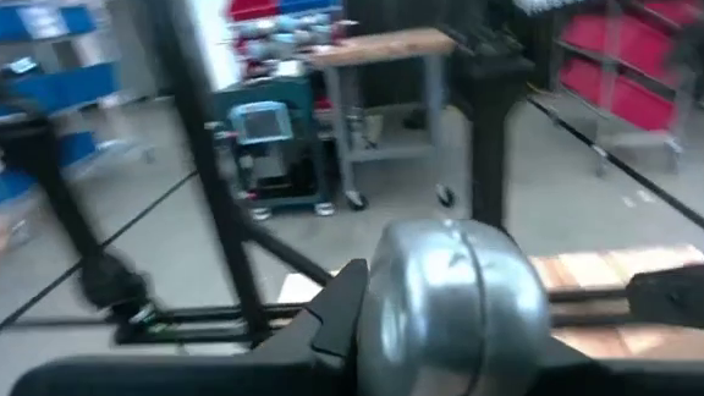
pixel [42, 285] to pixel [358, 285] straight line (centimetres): 298.4
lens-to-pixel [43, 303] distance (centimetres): 217.8
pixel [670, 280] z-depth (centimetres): 16.3
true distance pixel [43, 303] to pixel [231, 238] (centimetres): 229.6
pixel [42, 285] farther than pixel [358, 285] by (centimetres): 226.6
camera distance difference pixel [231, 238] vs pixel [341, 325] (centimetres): 50.6
